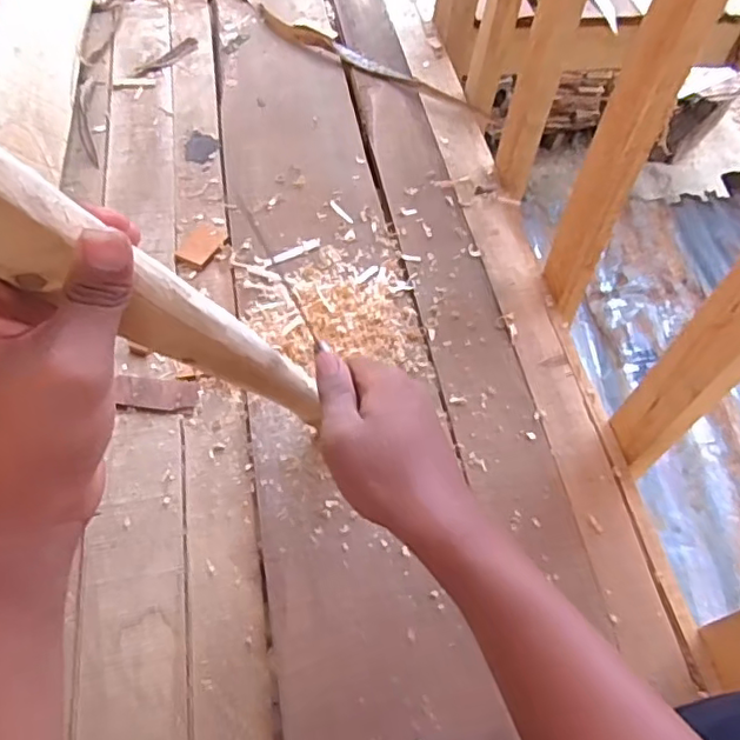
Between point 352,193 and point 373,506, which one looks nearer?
point 373,506

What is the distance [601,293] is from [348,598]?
0.936 metres

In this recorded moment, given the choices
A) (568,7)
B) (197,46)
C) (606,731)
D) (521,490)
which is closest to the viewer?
(606,731)

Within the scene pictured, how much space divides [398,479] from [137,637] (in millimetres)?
310

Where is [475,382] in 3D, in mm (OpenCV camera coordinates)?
(110, 13, 693)

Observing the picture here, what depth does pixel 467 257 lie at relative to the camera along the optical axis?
784 mm

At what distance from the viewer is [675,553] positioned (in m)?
1.132

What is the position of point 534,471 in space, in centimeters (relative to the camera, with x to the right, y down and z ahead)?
(15.9, 9.7, 64.9)

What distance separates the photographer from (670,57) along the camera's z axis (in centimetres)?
53.5

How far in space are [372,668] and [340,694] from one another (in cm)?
3.1

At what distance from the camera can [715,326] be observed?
524mm

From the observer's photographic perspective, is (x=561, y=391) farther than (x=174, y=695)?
Yes

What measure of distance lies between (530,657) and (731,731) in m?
0.139

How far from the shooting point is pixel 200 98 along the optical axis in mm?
924

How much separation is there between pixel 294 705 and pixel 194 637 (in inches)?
3.89

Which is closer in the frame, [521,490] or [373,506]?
[373,506]

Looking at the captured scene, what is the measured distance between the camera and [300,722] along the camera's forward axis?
0.512m

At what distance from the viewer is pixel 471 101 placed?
97.3cm

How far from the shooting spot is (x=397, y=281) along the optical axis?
29.88 inches

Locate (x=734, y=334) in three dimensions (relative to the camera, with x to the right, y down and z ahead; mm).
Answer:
(279, -27, 513)

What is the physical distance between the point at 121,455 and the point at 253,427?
0.125 m

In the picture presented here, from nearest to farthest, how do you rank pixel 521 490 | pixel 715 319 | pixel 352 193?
pixel 715 319 < pixel 521 490 < pixel 352 193

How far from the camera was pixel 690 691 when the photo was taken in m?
0.566
